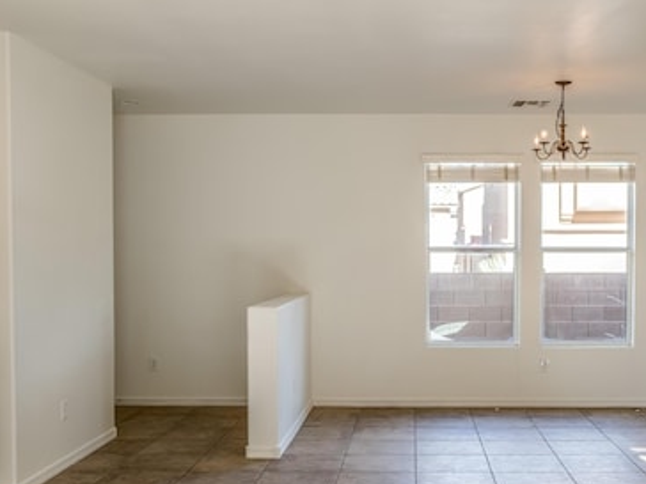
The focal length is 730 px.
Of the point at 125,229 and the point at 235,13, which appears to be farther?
the point at 125,229

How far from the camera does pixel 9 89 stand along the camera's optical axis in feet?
14.5

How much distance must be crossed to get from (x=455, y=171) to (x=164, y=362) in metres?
3.25

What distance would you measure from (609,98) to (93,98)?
4.01 m

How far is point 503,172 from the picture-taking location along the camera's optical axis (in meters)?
6.63

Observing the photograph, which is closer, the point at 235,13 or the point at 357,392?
the point at 235,13

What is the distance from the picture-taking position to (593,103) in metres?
6.09

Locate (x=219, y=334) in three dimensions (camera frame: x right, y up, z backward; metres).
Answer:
(-0.96, -0.87, -6.89)

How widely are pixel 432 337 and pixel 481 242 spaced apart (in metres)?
1.01

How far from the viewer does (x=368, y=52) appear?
4.65 meters

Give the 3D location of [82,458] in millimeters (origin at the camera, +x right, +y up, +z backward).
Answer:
(-1654, -1504, -5157)

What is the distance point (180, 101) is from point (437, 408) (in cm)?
351

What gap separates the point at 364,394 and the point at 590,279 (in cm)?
236

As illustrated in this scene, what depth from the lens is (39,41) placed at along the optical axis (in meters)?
4.63

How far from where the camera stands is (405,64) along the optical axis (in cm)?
493

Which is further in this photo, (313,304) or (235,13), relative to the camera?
(313,304)

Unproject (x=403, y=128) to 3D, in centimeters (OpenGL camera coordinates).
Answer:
(75, 103, -671)

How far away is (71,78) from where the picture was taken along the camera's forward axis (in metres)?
5.18

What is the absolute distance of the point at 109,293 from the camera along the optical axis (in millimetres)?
5694

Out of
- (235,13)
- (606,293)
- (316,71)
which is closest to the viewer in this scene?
(235,13)

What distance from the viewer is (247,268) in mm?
6859

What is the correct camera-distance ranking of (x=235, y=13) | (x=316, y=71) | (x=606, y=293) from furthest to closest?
(x=606, y=293), (x=316, y=71), (x=235, y=13)

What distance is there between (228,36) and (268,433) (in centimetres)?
263
